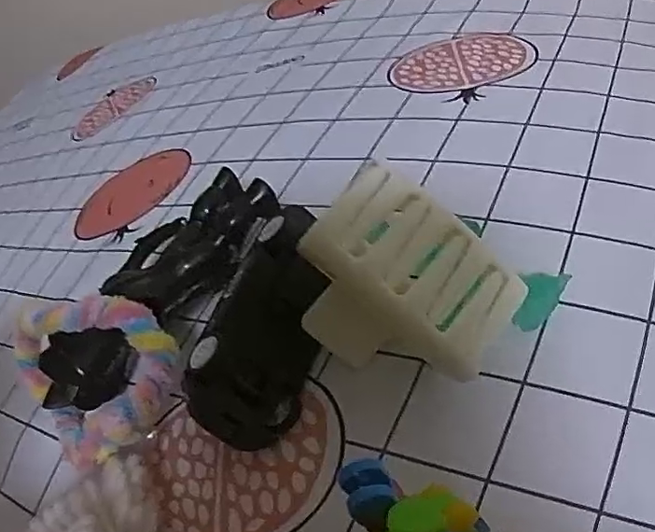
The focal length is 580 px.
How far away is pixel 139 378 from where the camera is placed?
16.0 cm

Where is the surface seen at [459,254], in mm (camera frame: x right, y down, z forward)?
(30, -3, 131)

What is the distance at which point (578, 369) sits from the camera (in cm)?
13.9

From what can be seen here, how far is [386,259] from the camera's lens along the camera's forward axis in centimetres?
12.5

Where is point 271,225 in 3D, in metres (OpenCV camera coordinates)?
(-0.016, -0.012, 0.168)

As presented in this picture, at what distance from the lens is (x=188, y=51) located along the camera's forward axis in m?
0.413

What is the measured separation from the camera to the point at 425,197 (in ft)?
0.438

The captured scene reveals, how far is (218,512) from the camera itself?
0.148 meters

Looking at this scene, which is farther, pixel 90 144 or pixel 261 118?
pixel 90 144

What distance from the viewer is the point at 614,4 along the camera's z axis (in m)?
0.274

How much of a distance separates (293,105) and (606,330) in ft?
0.646

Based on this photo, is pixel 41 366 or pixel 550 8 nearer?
pixel 41 366

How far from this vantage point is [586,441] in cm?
12.5

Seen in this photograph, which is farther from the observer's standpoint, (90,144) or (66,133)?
(66,133)

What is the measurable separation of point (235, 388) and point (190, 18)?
43.1 centimetres

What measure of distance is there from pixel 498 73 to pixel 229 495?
21.2 centimetres

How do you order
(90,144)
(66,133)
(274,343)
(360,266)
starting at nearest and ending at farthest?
(360,266)
(274,343)
(90,144)
(66,133)

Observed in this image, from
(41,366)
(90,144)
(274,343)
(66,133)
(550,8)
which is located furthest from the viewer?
(66,133)

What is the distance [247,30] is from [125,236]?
0.209m

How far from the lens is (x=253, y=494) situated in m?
0.148

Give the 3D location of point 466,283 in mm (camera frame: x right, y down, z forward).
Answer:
(31, 3, 129)

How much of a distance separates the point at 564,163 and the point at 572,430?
0.106m

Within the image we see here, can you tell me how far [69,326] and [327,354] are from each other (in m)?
0.081
